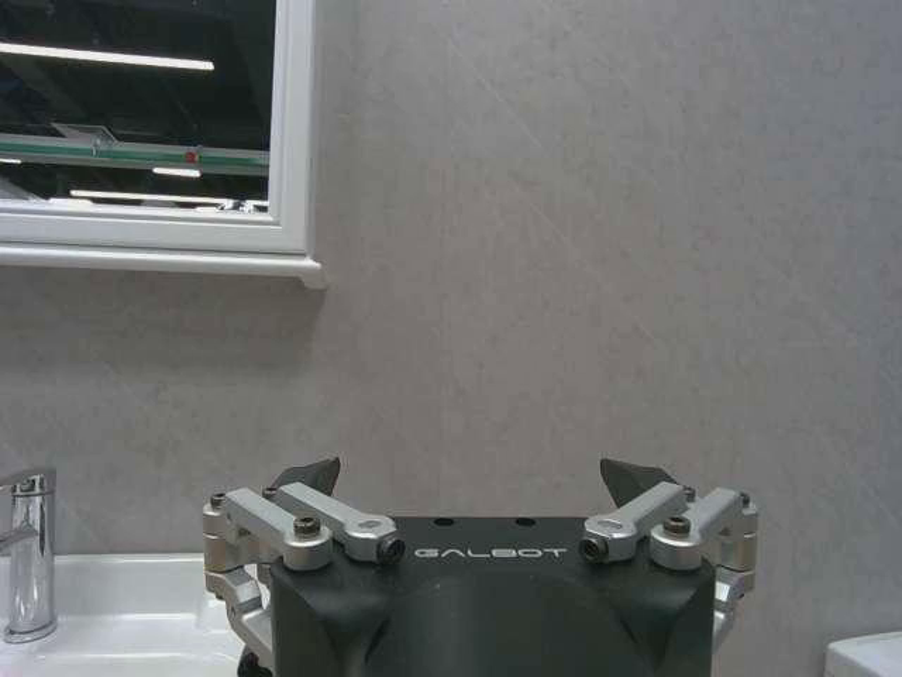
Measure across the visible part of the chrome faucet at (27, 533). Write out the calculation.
Real size: about 19.3 cm
Opposite edges: (27, 473), (28, 641)
Apparent size = sqrt((28 - 27)^2 + (641 - 473)^2) = 168 px
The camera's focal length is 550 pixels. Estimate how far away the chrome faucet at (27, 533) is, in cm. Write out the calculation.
Depth = focal length * real size / apparent size = 550 * 19.3 / 168 = 63.2 cm
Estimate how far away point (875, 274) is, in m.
0.89
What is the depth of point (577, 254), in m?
0.83
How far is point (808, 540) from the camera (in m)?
0.84
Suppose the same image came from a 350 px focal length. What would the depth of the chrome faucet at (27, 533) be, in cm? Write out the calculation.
Depth = focal length * real size / apparent size = 350 * 19.3 / 168 = 40.2 cm
